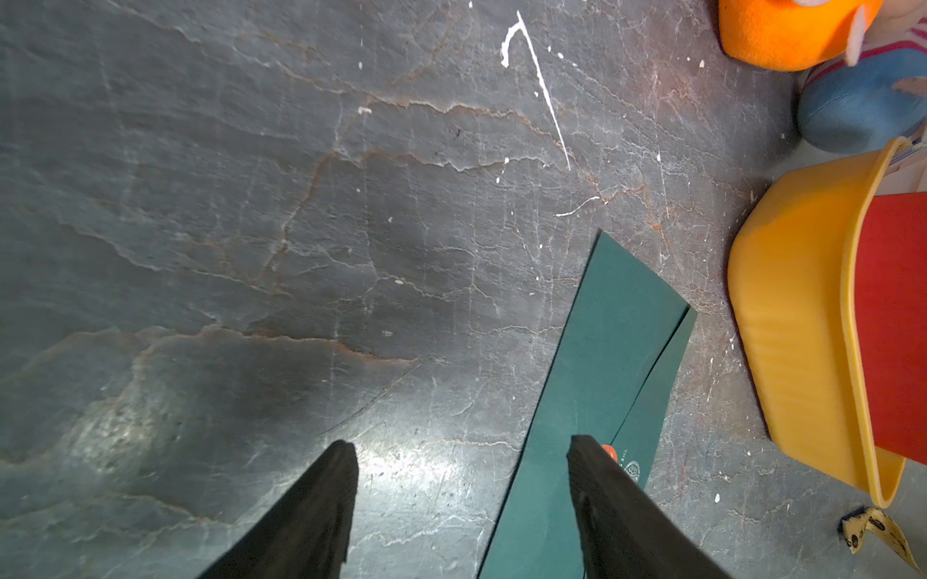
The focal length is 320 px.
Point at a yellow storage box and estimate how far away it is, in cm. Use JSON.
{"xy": [793, 252], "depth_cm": 19.7}
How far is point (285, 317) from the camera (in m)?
0.108
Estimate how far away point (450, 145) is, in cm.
13.3
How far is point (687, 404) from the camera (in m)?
0.226
